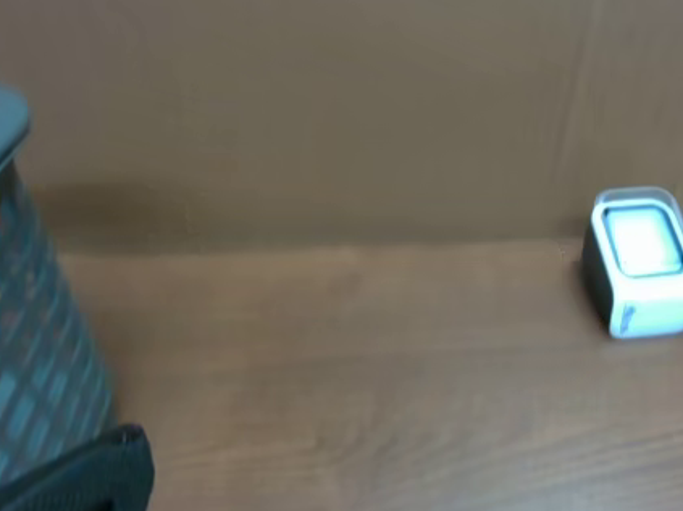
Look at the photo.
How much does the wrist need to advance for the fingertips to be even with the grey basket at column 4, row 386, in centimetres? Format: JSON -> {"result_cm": 16.6}
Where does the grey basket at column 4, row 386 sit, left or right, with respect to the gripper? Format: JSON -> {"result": "left"}
